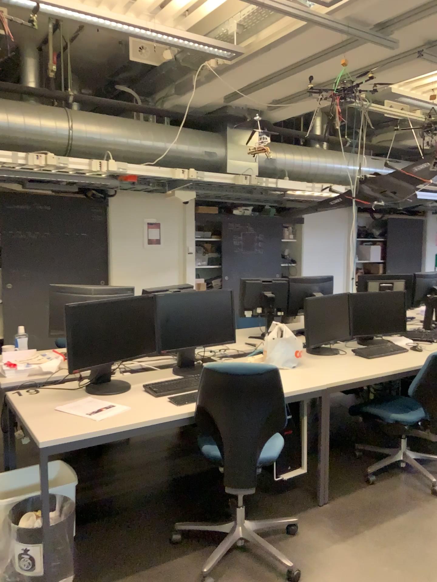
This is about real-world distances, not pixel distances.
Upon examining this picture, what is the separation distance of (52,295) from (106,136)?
5.25ft

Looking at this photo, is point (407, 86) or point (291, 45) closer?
point (291, 45)

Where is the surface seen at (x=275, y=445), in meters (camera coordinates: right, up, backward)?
(0.28, -0.79, -2.44)

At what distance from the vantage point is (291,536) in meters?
2.52

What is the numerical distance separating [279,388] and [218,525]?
0.85 meters

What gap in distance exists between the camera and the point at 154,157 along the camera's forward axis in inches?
173

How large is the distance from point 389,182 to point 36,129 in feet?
10.1

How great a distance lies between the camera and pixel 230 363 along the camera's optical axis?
2230 mm

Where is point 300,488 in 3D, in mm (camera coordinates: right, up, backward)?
(507, -1250, -3039)

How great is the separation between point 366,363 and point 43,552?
227cm

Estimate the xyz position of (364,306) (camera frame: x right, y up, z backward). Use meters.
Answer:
(1.16, -0.14, -3.89)

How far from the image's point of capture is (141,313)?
2.80m

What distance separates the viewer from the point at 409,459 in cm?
326

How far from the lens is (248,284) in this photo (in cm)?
429

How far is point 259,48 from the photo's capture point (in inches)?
136

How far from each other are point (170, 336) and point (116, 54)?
2.68 m

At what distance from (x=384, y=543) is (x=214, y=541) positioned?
874 millimetres

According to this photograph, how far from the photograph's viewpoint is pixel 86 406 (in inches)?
93.2

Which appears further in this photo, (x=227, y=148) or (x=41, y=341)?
(x=227, y=148)

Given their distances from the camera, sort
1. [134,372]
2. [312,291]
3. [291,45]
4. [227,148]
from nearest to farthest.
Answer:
[134,372]
[291,45]
[312,291]
[227,148]

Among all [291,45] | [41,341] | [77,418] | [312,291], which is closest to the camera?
[77,418]

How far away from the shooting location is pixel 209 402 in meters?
2.22

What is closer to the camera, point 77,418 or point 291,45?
point 77,418
